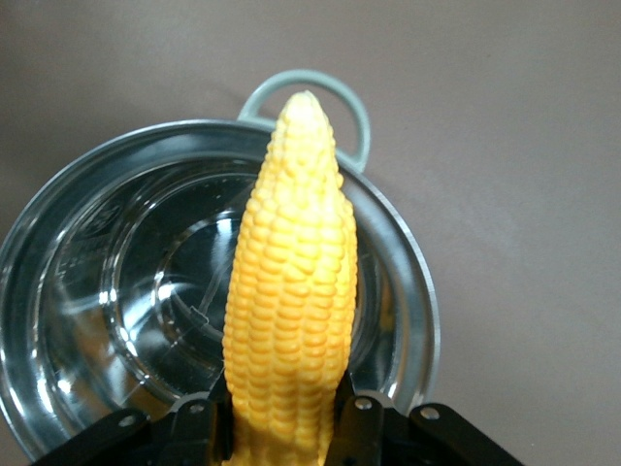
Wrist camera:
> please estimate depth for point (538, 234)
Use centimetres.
33.5
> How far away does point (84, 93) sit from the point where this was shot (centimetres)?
30.5
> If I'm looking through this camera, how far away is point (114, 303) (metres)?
0.265
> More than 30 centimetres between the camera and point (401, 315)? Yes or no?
No
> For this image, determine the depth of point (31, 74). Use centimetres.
30.2
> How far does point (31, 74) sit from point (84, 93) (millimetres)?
44
